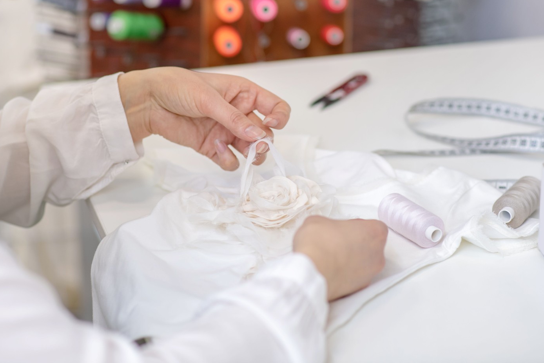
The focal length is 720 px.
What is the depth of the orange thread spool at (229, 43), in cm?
187.2
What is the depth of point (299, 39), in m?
1.923
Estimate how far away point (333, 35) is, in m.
1.962
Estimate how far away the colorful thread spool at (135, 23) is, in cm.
192.3
